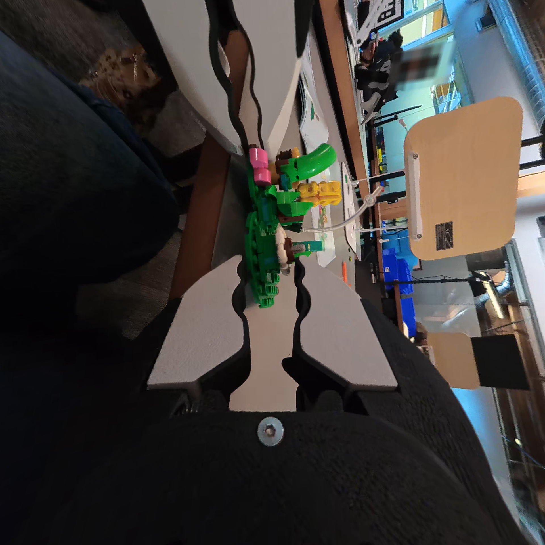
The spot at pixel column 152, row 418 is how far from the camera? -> ~2.2 inches.
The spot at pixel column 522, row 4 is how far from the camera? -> ~153.5 inches.
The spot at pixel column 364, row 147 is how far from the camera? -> ~32.0 inches.
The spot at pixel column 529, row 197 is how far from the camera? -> ~129.0 inches.
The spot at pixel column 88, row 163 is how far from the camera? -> ~7.9 inches.
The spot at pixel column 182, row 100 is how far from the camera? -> ~41.7 inches.
